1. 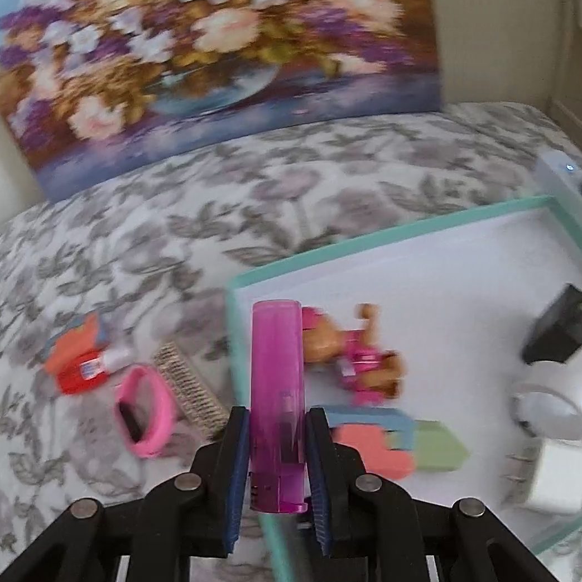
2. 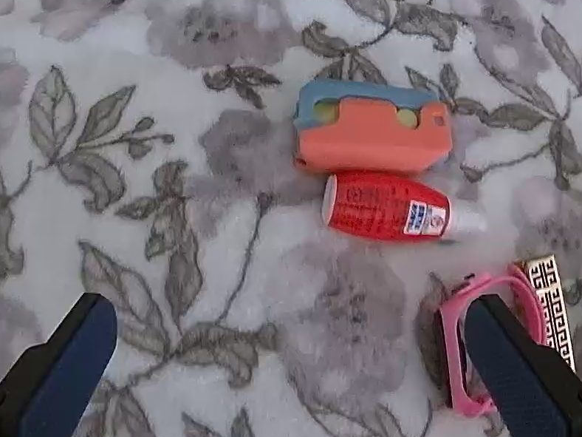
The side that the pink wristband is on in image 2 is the right.
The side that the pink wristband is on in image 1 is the left.
